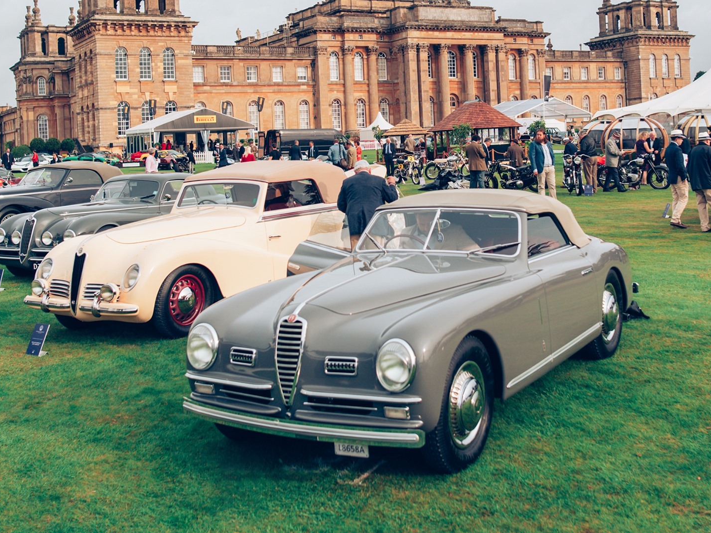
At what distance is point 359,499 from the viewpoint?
455 cm

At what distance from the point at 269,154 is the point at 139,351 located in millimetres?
38781

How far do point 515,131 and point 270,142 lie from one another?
789 inches

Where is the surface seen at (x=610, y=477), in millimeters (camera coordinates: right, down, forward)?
(1429, 1184, 4726)

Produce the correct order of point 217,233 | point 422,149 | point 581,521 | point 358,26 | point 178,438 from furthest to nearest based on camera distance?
1. point 358,26
2. point 422,149
3. point 217,233
4. point 178,438
5. point 581,521

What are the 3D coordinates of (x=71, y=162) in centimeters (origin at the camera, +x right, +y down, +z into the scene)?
(-601, -220, 1764)

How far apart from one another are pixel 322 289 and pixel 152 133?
45763mm

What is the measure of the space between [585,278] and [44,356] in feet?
16.7

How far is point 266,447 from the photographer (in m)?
5.43

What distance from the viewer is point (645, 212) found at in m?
19.1

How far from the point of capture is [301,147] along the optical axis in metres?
57.4

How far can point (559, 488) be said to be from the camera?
461 cm

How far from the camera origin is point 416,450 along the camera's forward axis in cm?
498

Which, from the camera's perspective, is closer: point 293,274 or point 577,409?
point 577,409

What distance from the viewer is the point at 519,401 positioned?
20.1ft

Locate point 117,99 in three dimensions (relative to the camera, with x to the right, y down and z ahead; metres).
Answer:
(-19.23, -13.48, 67.59)

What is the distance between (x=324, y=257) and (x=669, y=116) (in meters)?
33.2

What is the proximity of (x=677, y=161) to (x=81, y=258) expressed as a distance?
37.5 ft

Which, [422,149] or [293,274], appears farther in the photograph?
[422,149]

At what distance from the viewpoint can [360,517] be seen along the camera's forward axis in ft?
14.2

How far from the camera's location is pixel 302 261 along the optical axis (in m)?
8.84

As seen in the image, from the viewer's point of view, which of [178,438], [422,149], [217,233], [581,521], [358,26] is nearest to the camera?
[581,521]
